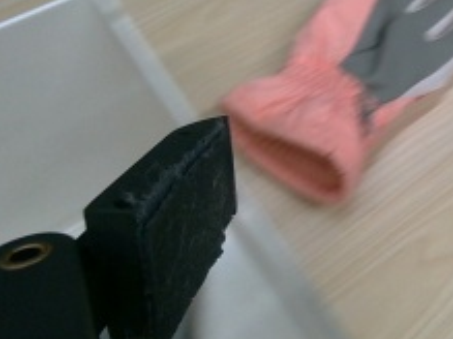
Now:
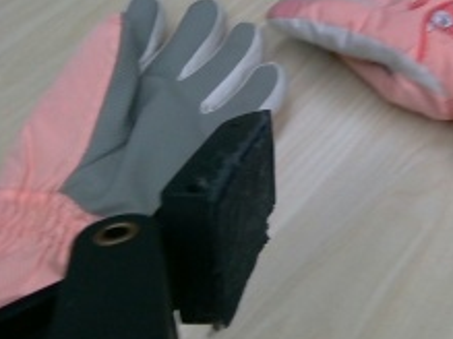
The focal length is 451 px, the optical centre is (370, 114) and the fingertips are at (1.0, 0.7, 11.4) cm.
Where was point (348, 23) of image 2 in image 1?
out of view
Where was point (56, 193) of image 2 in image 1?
[337, 66]
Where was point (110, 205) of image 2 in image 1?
[376, 83]
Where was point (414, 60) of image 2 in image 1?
out of view
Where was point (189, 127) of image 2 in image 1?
[418, 47]
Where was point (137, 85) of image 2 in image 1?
[388, 8]
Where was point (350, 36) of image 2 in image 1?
out of view
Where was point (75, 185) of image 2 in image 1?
[349, 64]
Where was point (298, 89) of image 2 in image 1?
out of view
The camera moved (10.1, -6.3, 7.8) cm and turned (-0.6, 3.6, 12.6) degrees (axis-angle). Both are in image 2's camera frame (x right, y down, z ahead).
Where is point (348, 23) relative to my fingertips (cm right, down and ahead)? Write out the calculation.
Same point in image 1: out of view, so can't triangulate
Depth ~ 26.1 cm
Right of the camera = (x - centre x) * depth / focal length = (348 - 370) * 26.1 / 451 = -1.3 cm
Down from the camera = (y - centre y) * depth / focal length = (23 - 114) * 26.1 / 451 = -5.3 cm
From the fingertips = (right, down, depth) - fingertips = (-1.3, -5.3, 26.1) - (1.0, 0.7, 11.4) = (-2.3, -6.0, 14.7) cm
If I closed now, would that point be between the fingertips? no
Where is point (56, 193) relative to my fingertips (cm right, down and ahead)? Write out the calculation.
Same point in image 1: (337, 66)
Lens distortion: small
Without the rotation = (337, 66) rotated by (0.6, -3.6, -12.6) degrees = (298, 72)
Shift in x = 298 - 56 = 242 px
Pixels from centre = 298 - 370 = -72 px
Depth = (focal length * move right - pixels from centre * move ahead) / shift = (451 * 10.1 - (-72) * 7.8) / 242 = (4555.1 - (-561.6)) / 242 = 5116.7 / 242 = 21.1 cm
Right of the camera ~ -14.8 cm
Down from the camera ~ 3.8 cm
From the fingertips = (right, down, depth) - fingertips = (-14.8, 3.8, 21.1) - (1.0, 0.7, 11.4) = (-15.8, 3.1, 9.7) cm
If I closed now, would that point be between the fingertips? no
